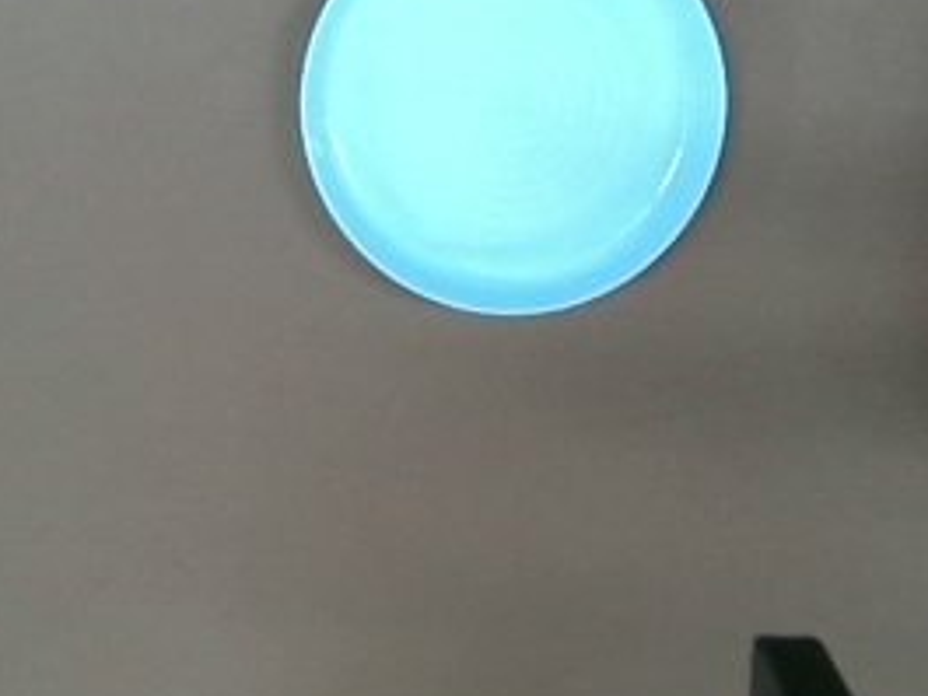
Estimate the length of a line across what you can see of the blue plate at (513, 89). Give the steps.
Real size: about 18.6 cm
Edge pixels: (302, 101), (726, 101)
Size in pixels = 726 - 302 = 424 px
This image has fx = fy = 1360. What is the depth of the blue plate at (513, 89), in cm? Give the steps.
Distance from the camera = focal length * real size / size in pixels = 1360 * 18.6 / 424 = 59.7 cm
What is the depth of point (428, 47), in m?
0.602
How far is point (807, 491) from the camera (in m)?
0.644
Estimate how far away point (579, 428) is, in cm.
63.7
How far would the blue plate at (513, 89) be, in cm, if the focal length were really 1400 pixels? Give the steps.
Distance from the camera = focal length * real size / size in pixels = 1400 * 18.6 / 424 = 61.4 cm
